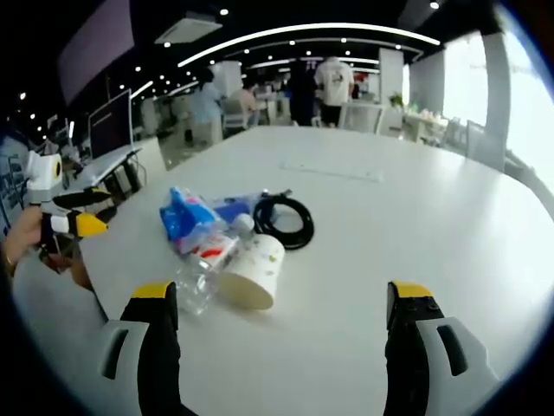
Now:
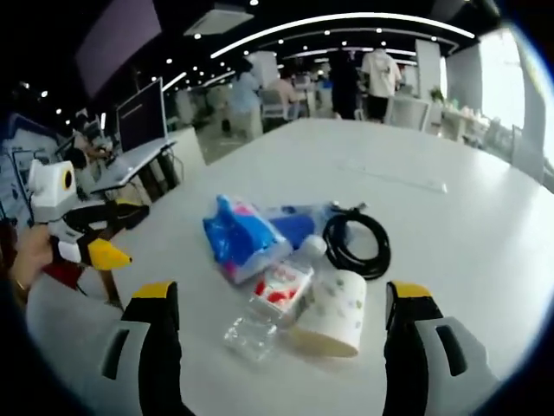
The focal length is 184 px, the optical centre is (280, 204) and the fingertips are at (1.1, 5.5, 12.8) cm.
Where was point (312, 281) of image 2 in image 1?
[237, 245]
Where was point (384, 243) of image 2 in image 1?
[307, 219]
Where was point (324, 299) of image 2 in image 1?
[241, 253]
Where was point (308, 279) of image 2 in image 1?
[234, 243]
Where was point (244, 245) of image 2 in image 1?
[189, 224]
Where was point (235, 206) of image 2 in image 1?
[185, 198]
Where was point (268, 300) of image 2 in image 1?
[201, 256]
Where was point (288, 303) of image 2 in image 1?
[216, 258]
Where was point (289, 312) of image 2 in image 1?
[217, 266]
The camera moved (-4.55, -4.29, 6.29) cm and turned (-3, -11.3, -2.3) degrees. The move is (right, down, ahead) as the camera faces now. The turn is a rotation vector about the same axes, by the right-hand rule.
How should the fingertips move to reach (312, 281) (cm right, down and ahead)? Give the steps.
Same point in image 1: (237, 245)
Lens distortion: too large to triangulate
Depth ~ 18.5 cm
Right of the camera ~ 3.4 cm
Down from the camera ~ 8.3 cm
Offset = (right, down, depth) - fingertips = (3.4, 8.3, 18.5) - (1.1, 5.5, 12.8) = (2.3, 2.8, 5.7) cm
If I closed now, would that point be between the fingertips? no
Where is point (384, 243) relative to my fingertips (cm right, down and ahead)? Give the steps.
Same point in image 1: (307, 219)
Lens distortion: too large to triangulate
Depth ~ 23.3 cm
Right of the camera ~ 15.1 cm
Down from the camera ~ 5.7 cm
Offset = (right, down, depth) - fingertips = (15.1, 5.7, 23.3) - (1.1, 5.5, 12.8) = (14.0, 0.2, 10.5) cm
If I closed now, would that point be between the fingertips? no
